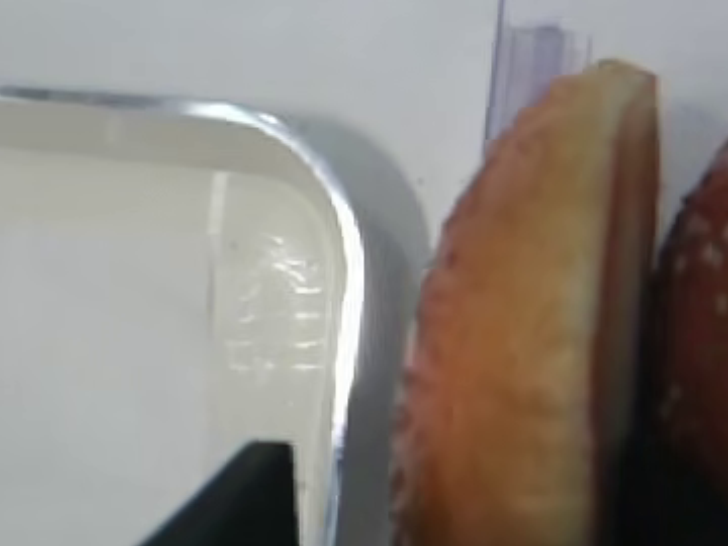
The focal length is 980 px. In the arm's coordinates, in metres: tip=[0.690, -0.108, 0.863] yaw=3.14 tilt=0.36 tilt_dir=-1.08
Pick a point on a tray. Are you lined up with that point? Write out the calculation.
Tray: pixel (73, 294)
Going straight down, the gripper lands at: (455, 505)
Gap right in the image ≈ -0.091 m
Gap up in the image ≈ 0.021 m
Image right, in the arm's axes = (cos(yaw), sin(yaw)) = (cos(3.14), sin(3.14)) = (-1.000, 0.002)
Image up, in the arm's axes = (-sin(yaw), cos(yaw)) = (-0.002, -1.000)
Move = gap right × image right + gap up × image up = -0.091 × (-1.000, 0.002) + 0.021 × (-0.002, -1.000) = (0.091, -0.021) m
New position = tip + move = (0.690, -0.108) + (0.091, -0.021) = (0.781, -0.129) m
Length of the move = √(0.091² + (-0.021)²) = 0.093 m
Lined up (within 0.02 m)? 0.093 ≥ 0.02, so no
